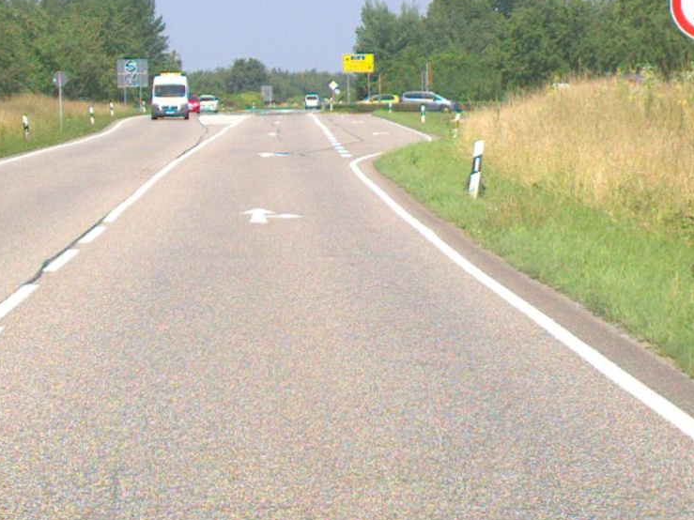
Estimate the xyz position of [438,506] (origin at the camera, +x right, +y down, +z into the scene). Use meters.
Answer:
(0.35, 0.94, 12.36)

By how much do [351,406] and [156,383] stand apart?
197 cm

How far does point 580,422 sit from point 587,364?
3556 millimetres

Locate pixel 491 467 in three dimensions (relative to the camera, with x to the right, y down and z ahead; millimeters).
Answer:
(610, 870, 13611)

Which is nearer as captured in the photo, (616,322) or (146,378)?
(146,378)

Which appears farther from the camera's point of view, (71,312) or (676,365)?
(71,312)

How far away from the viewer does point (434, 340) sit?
21.0 metres

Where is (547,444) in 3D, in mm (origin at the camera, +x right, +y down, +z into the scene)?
(907, 830, 14641)

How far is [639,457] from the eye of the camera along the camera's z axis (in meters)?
14.1

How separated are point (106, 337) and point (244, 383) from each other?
3.50m

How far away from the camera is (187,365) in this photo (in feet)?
62.1

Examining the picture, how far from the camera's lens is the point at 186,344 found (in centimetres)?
2058

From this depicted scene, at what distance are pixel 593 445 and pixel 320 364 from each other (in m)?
4.55

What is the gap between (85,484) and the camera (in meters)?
13.2

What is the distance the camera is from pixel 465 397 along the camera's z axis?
669 inches

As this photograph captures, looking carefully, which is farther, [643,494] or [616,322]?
[616,322]

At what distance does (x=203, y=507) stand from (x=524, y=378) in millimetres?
5939

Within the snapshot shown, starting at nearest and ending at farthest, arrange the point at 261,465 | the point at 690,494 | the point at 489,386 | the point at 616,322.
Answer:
the point at 690,494, the point at 261,465, the point at 489,386, the point at 616,322

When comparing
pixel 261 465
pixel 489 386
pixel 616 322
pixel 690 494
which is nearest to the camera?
pixel 690 494

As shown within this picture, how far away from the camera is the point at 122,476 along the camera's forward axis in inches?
531

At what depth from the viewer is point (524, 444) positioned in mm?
14639

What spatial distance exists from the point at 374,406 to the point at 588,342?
4.67 meters

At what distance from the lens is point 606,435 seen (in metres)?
15.0
